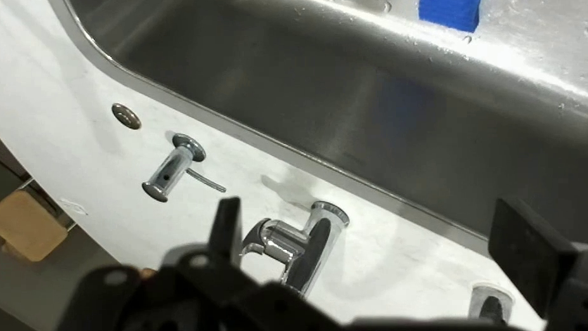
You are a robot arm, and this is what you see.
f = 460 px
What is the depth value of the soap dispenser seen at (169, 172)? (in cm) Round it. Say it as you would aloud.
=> Fifty-eight centimetres
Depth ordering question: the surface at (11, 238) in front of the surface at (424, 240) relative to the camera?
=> No
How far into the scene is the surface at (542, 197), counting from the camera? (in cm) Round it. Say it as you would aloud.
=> Fifty-three centimetres
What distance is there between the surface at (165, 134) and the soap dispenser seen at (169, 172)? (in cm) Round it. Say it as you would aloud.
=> Seven centimetres
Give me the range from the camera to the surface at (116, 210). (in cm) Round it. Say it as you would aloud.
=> One hundred centimetres
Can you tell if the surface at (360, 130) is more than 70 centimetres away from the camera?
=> No
